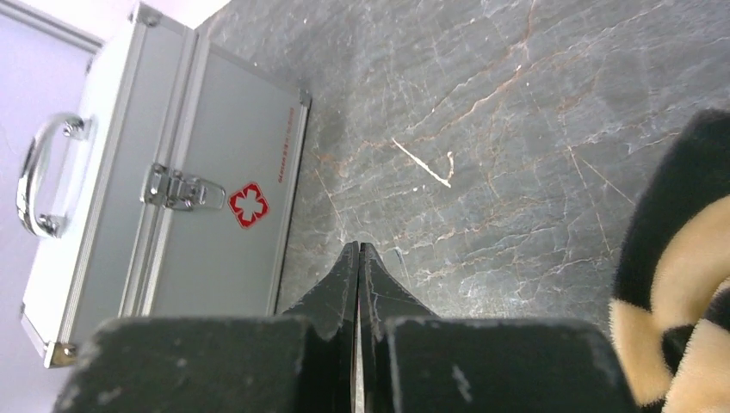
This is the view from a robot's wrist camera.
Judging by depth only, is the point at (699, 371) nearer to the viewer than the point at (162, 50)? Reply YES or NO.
YES
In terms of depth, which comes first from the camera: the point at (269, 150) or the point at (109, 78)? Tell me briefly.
The point at (109, 78).
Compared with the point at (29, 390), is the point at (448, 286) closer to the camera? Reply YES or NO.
YES
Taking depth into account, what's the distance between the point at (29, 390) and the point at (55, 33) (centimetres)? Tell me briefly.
Just about 70.1 cm.
